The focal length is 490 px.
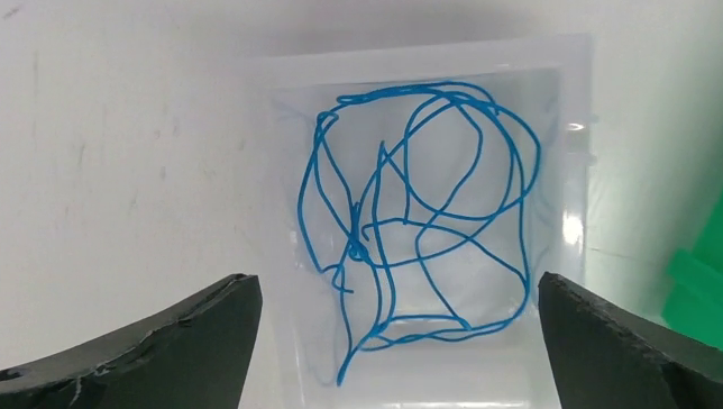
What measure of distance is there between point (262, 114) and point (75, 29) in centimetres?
10.6

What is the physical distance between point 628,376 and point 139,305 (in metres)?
0.280

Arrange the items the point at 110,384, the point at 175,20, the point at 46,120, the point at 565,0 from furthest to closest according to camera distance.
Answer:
the point at 46,120 > the point at 175,20 > the point at 565,0 > the point at 110,384

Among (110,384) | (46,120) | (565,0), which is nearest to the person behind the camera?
(110,384)

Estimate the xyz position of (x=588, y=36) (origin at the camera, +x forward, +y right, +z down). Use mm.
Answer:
(228, 109, -81)

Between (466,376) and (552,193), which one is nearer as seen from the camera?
(552,193)

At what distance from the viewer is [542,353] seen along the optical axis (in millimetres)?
264

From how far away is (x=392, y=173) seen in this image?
0.839 ft

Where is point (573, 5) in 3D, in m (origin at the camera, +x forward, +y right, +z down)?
(0.226, 0.101, -0.095)

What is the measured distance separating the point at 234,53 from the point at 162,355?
0.197 metres

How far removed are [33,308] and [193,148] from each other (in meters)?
0.149

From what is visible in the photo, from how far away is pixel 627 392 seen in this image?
85 mm

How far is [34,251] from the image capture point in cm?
30.1

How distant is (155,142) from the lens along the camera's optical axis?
0.274 metres

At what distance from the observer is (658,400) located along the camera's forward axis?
74 mm

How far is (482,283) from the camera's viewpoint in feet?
0.854

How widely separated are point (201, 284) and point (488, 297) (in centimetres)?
16.4

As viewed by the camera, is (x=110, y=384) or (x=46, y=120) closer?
(x=110, y=384)

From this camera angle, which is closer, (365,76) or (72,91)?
(365,76)

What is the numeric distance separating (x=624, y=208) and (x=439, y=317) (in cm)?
11.4

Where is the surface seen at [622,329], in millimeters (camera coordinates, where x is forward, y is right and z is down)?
(91, 52, 25)

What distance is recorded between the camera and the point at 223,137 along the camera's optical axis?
0.877 ft

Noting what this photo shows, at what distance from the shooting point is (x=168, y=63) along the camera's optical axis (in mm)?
264
